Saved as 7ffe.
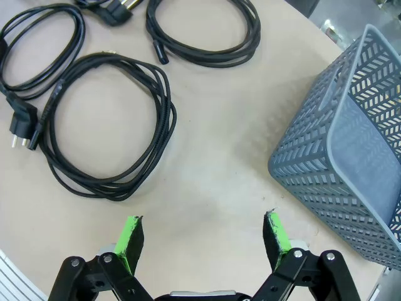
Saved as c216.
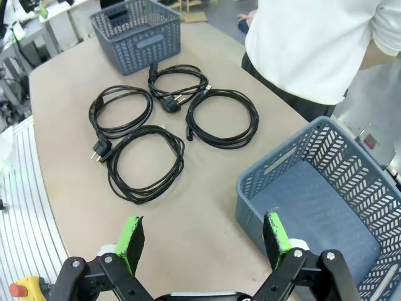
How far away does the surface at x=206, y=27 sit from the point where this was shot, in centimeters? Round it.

266

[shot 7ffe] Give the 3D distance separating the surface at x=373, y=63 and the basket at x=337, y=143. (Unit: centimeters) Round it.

13

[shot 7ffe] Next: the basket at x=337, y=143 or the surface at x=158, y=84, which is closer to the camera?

surface at x=158, y=84

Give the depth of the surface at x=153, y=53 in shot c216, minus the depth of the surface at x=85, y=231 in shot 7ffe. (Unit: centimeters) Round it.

38

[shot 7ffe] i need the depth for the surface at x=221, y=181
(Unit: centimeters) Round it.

26

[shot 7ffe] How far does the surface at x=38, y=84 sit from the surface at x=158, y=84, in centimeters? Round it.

17

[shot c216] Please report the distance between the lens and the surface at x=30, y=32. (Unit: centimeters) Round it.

111

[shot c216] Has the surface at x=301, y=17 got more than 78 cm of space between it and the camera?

no

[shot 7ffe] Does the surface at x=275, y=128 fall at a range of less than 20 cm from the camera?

no

